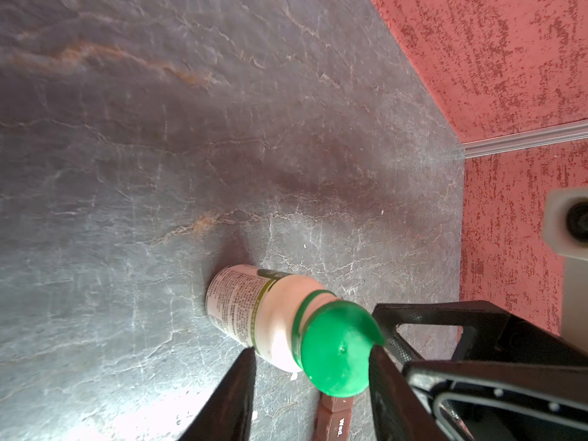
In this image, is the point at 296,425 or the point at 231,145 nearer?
the point at 231,145

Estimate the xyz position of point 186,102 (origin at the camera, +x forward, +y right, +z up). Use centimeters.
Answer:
(18.6, -7.7, 8.0)

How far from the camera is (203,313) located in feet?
0.63

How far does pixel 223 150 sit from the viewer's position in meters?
0.20

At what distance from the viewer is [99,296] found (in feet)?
0.50

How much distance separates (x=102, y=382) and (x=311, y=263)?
0.588ft

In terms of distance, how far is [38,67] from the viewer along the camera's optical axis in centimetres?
13.8

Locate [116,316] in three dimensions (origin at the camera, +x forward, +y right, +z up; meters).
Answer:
(0.158, -0.106, -0.054)

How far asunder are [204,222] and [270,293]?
0.08 meters

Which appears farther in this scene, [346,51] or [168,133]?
[346,51]

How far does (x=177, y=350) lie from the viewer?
0.591 ft

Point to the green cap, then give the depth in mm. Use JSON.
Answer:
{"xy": [338, 347], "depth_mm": 110}

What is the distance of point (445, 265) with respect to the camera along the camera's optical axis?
57.3 centimetres

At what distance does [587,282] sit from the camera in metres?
0.11

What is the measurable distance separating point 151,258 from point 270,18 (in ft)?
0.73

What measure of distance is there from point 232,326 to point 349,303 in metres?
0.08

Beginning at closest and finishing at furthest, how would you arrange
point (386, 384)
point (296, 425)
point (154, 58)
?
point (386, 384) → point (154, 58) → point (296, 425)

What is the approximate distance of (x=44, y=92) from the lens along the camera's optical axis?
0.457ft
